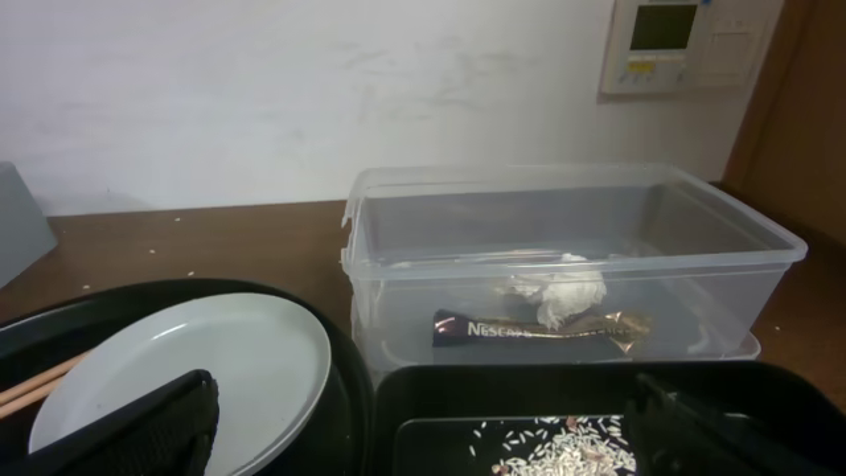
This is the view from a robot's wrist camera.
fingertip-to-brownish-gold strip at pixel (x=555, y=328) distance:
25.0 centimetres
